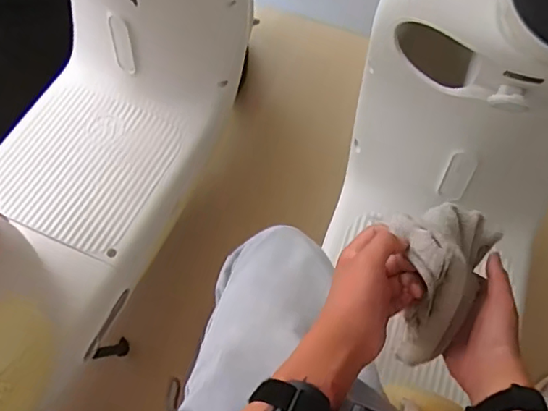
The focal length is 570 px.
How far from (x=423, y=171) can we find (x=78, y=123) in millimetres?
642

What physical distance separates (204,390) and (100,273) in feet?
1.760

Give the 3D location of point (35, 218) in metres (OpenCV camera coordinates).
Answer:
(-0.416, 0.023, 1.021)

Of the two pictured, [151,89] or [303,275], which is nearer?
[303,275]

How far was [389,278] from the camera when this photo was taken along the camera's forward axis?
1.713ft

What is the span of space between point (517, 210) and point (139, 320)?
2.868 feet

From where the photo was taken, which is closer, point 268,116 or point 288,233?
point 288,233

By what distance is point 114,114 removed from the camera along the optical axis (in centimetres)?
109.1

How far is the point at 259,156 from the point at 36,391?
2.982 feet

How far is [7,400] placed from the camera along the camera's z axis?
774mm

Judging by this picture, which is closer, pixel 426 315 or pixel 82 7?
pixel 426 315

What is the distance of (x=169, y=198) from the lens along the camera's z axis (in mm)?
1074

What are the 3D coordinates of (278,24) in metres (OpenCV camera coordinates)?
(0.012, -0.468, 1.467)

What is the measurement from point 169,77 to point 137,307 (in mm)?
576

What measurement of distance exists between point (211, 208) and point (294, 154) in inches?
11.54

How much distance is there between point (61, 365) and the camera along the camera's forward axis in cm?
94.3

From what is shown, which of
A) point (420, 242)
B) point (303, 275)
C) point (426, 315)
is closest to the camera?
point (420, 242)

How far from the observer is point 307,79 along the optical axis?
1.545 m

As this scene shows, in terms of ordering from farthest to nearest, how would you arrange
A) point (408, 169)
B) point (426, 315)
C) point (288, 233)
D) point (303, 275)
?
point (408, 169) → point (288, 233) → point (303, 275) → point (426, 315)

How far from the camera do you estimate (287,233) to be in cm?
73.0

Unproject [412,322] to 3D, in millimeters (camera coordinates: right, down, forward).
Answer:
(135, 114, 548)

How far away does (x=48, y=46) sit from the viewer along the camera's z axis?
137.1 cm

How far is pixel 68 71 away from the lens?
1.159 meters
